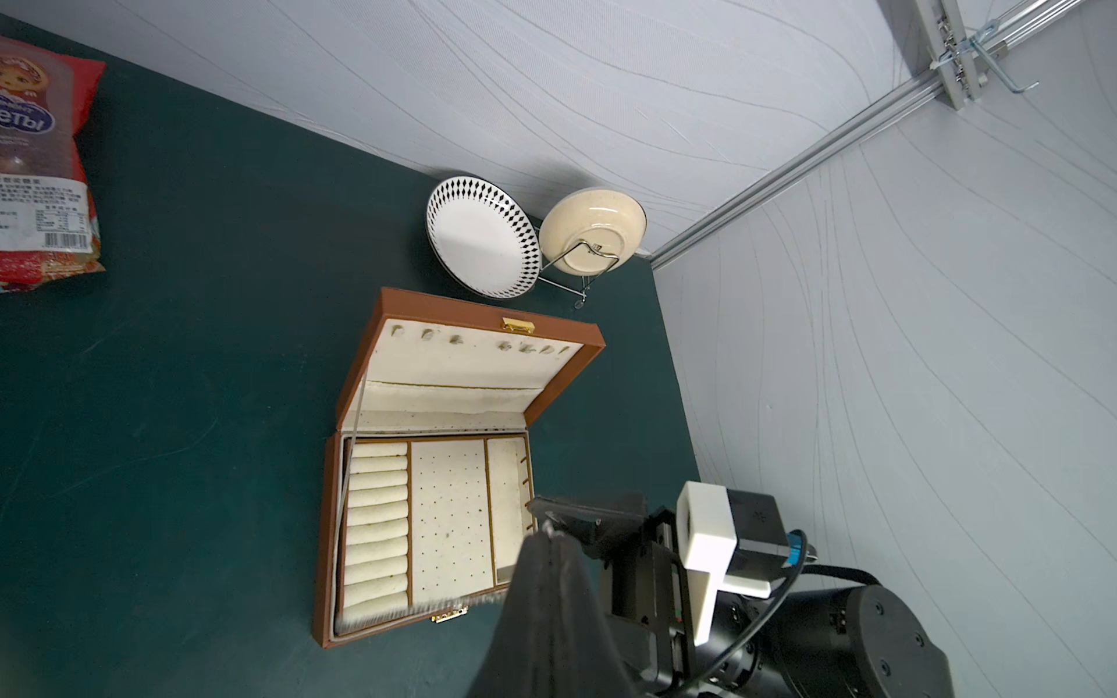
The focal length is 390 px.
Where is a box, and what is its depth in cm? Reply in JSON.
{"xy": [459, 369], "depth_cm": 40.3}
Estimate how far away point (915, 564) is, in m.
0.563
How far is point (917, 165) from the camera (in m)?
0.613
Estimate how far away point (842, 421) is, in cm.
65.4
